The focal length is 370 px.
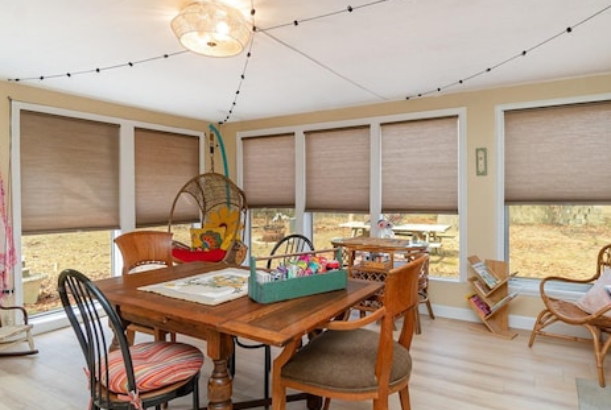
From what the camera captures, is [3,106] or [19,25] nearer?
[19,25]

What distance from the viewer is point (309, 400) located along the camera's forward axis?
2.33 metres

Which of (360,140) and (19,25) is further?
(360,140)

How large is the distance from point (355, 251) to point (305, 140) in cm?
179

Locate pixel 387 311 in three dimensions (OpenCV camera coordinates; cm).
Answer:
(35, 45, 156)

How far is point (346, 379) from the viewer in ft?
5.54

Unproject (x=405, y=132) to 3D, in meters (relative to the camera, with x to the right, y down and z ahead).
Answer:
(1.15, -0.82, 4.07)

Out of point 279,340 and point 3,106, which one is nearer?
point 279,340

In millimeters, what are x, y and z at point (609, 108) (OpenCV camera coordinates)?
(2717, -862, 3021)

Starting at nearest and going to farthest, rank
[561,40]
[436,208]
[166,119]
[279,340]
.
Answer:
[279,340], [561,40], [436,208], [166,119]

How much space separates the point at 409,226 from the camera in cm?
418

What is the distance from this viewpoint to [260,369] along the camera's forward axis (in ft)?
9.69

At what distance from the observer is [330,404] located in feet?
7.91

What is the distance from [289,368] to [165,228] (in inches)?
149

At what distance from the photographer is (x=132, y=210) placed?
4535mm

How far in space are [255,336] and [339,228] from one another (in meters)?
3.34

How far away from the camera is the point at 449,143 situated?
3796 millimetres

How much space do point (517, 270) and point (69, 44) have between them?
4286 mm

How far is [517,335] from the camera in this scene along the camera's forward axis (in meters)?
3.33

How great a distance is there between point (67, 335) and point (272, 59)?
3.26m

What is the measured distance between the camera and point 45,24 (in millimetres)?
2414

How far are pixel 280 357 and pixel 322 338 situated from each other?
381 mm

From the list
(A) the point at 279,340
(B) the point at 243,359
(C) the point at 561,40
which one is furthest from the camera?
(B) the point at 243,359
